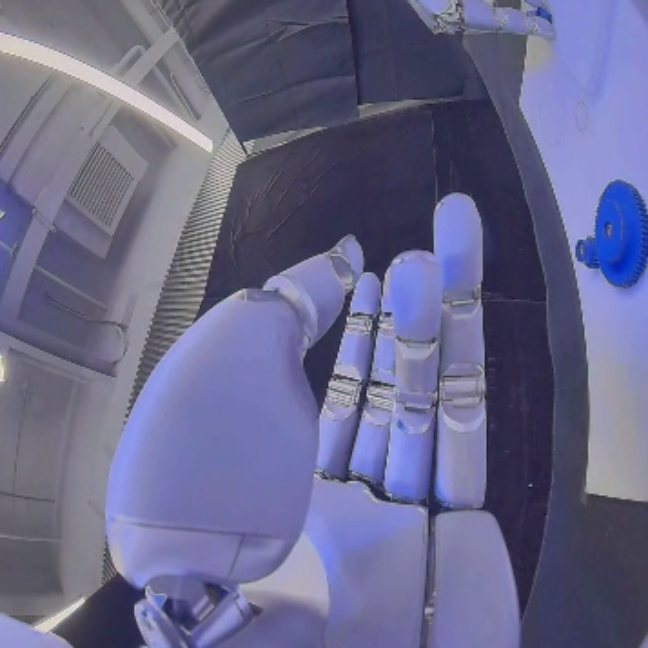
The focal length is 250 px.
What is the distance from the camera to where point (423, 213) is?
0.713 meters

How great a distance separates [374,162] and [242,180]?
64.4 centimetres

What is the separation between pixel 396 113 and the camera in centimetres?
87.9

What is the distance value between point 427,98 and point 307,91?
514 millimetres

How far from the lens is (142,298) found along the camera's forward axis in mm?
1199

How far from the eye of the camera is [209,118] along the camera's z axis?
1.653 m

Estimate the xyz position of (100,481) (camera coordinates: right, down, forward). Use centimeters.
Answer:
(-128.2, 73.7, 93.8)

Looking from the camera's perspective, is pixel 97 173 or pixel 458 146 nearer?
pixel 458 146

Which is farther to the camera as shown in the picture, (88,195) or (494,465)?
(88,195)

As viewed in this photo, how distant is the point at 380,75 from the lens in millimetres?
818

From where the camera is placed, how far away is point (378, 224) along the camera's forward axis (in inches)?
29.80

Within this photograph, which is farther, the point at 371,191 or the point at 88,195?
the point at 88,195

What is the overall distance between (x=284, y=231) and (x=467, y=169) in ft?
2.201

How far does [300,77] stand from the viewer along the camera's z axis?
85.7 centimetres

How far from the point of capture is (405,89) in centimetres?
84.3

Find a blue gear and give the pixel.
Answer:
(618, 233)

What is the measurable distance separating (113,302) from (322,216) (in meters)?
1.405

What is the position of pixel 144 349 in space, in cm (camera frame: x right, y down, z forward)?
(-96.2, 10.4, 110.2)
